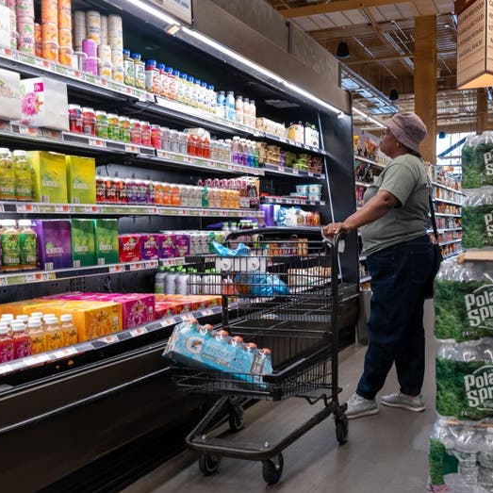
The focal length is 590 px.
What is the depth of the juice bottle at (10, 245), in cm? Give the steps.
Endpoints: (9, 220), (12, 270)
True span ≈ 21.2 cm
Apparent span = √((12 - 9)² + (270 - 220)²) = 50 px
Depth = focal length × true span / apparent span = 590 × 21.2 / 50 = 250.2 cm
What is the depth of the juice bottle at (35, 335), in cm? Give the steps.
Endpoints: (33, 317), (39, 353)
True span ≈ 15.0 cm
Apparent span = √((39 - 33)² + (353 - 317)²) = 36 px
Depth = focal length × true span / apparent span = 590 × 15.0 / 36 = 245.8 cm
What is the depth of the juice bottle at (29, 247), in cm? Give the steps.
Endpoints: (27, 219), (29, 269)
True span ≈ 21.5 cm
Apparent span = √((29 - 27)² + (269 - 219)²) = 50 px
Depth = focal length × true span / apparent span = 590 × 21.5 / 50 = 253.7 cm
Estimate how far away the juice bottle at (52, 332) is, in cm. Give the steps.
Endpoints: (50, 313), (55, 349)
True span ≈ 15.3 cm
Apparent span = √((55 - 50)² + (349 - 313)²) = 36 px
Depth = focal length × true span / apparent span = 590 × 15.3 / 36 = 250.8 cm
